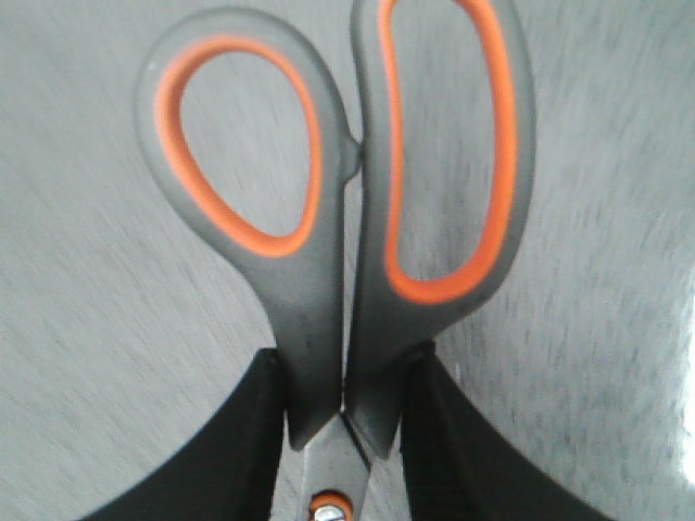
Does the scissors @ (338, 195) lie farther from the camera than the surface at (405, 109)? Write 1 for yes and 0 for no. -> 0
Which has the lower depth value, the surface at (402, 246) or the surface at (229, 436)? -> surface at (229, 436)
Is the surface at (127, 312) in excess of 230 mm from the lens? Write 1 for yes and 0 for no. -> 1
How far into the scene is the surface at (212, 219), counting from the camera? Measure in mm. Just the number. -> 103
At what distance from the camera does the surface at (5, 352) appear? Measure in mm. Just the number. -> 368
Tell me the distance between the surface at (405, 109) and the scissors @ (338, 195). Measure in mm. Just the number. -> 189
